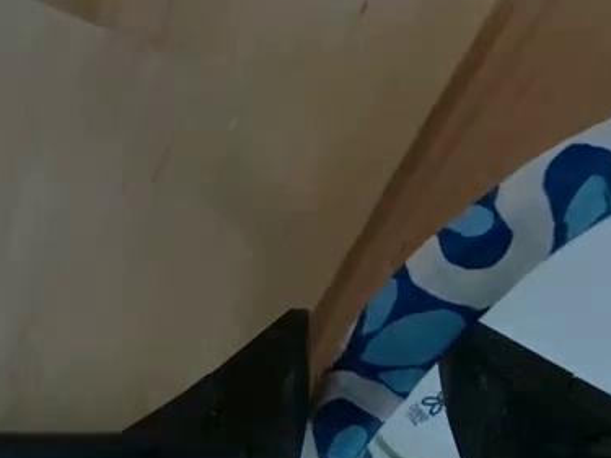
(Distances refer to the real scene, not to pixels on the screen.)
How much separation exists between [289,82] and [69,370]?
82 mm

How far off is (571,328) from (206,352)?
0.327 feet

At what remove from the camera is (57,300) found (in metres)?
0.113

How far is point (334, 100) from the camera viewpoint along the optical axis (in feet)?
0.343

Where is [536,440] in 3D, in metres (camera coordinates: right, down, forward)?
(0.029, 0.027, 0.064)

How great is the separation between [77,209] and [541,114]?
0.328ft

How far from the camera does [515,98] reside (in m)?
0.113

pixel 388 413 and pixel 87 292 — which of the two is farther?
pixel 87 292

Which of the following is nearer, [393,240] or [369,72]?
[369,72]

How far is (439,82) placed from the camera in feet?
0.353

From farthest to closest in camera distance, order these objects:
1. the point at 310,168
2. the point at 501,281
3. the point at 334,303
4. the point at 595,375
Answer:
1. the point at 595,375
2. the point at 334,303
3. the point at 310,168
4. the point at 501,281

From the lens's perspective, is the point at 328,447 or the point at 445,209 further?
the point at 445,209

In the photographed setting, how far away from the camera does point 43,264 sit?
108 millimetres

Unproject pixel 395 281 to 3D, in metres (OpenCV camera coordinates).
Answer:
(0.016, 0.009, 0.091)

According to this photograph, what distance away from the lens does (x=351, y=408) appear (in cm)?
9.2

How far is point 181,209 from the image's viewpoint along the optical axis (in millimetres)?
109

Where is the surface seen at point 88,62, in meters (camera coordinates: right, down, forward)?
(-0.036, -0.028, 0.092)

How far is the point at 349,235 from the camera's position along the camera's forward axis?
0.122 metres

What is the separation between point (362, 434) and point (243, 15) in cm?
7.7

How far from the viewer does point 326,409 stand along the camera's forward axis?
0.308 ft

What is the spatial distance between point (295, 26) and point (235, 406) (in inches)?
2.61

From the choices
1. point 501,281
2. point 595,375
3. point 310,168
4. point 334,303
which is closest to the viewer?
point 501,281
